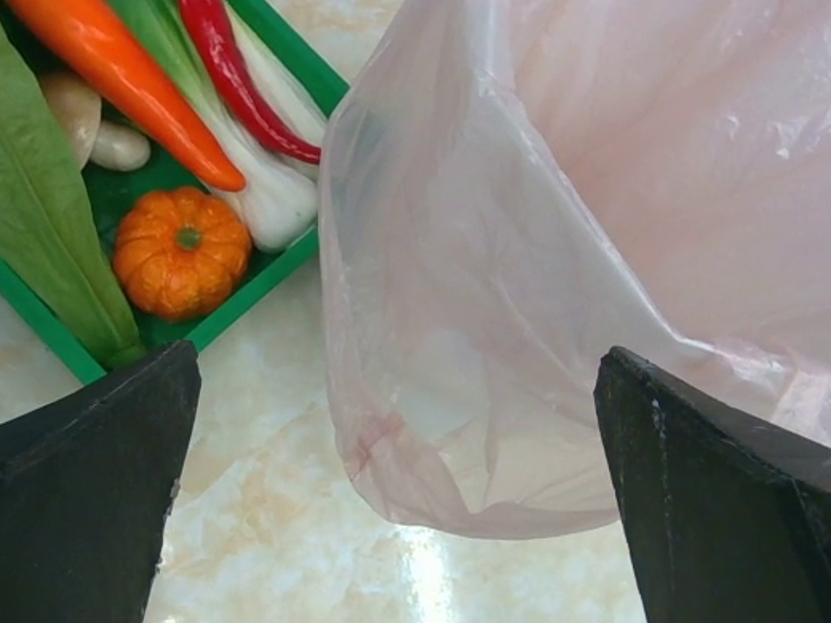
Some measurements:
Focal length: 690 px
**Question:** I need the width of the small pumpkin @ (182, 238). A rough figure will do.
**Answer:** Approx. 73 millimeters.

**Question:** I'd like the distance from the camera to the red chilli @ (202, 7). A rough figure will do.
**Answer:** Approx. 411 millimeters.

